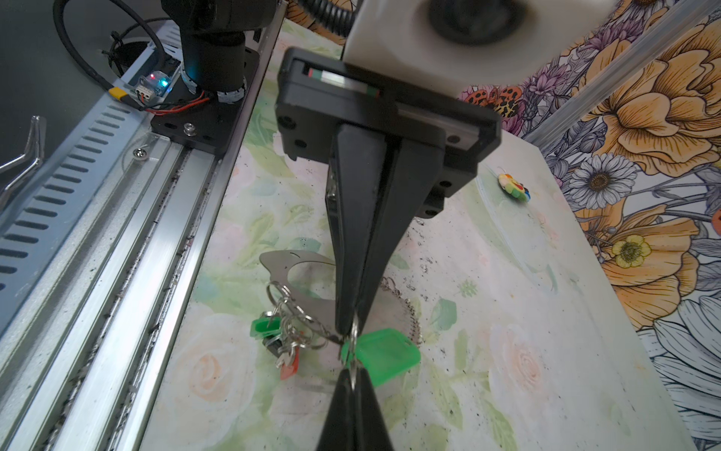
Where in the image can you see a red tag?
(291, 369)

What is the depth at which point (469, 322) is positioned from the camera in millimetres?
310

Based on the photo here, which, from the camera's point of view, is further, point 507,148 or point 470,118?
point 507,148

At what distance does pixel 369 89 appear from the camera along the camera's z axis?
10.4cm

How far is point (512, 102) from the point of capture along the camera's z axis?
0.66 metres

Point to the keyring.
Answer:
(295,310)

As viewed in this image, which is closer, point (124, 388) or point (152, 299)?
point (124, 388)

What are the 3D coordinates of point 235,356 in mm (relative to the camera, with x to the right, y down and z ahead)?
(-92, 86, 198)

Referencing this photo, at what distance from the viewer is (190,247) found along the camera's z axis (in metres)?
0.23

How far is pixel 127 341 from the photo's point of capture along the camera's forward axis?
17.9 centimetres

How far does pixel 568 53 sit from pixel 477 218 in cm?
47.8

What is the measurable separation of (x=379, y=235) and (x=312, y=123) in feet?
0.17

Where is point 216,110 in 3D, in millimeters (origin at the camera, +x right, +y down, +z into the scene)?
(-156, -138, 289)

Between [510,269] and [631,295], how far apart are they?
1.111 feet

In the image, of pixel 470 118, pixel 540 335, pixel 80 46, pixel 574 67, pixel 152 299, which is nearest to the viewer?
pixel 470 118

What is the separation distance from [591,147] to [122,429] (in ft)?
3.05

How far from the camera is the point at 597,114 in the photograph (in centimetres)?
62.7

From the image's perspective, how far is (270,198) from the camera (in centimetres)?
27.7

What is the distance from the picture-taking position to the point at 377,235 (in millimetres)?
102
